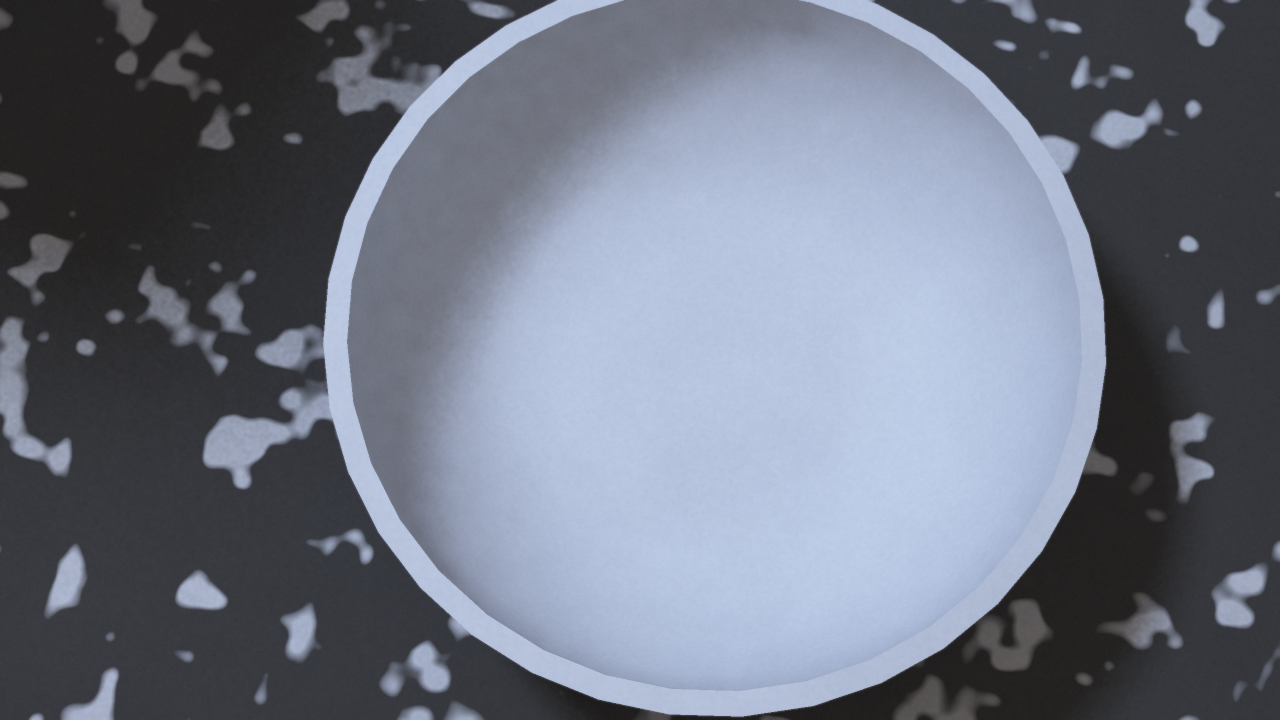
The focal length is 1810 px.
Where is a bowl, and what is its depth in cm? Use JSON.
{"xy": [714, 348], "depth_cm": 25.5}
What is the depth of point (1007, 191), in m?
0.24
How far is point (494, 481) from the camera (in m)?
0.25
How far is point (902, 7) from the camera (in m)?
0.27
